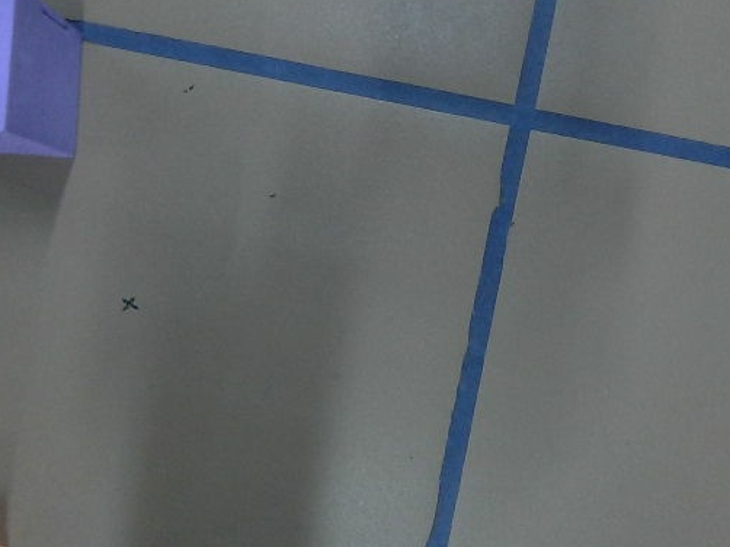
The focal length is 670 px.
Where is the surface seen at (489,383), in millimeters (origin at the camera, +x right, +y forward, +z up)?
(59, 321, -52)

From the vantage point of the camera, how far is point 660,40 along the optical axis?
0.318 meters

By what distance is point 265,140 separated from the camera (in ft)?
1.056

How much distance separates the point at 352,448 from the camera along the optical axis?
1.058 feet

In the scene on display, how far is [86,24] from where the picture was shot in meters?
0.323

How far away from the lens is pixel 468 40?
320 mm

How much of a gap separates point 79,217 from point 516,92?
8.58 inches

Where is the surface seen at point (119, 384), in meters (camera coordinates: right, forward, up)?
(-0.116, 0.324, -0.053)

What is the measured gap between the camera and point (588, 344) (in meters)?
0.320

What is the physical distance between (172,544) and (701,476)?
10.01 inches

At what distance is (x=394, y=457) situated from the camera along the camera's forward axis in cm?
32.2

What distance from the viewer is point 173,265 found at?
0.323 m

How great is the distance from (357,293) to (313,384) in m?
0.048

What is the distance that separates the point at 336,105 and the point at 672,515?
0.253 metres

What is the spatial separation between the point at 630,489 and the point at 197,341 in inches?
8.60

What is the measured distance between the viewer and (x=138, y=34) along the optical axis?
0.322 metres

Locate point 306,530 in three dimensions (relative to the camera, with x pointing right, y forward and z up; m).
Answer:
(-0.028, 0.323, -0.122)

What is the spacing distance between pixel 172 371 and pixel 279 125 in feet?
0.420
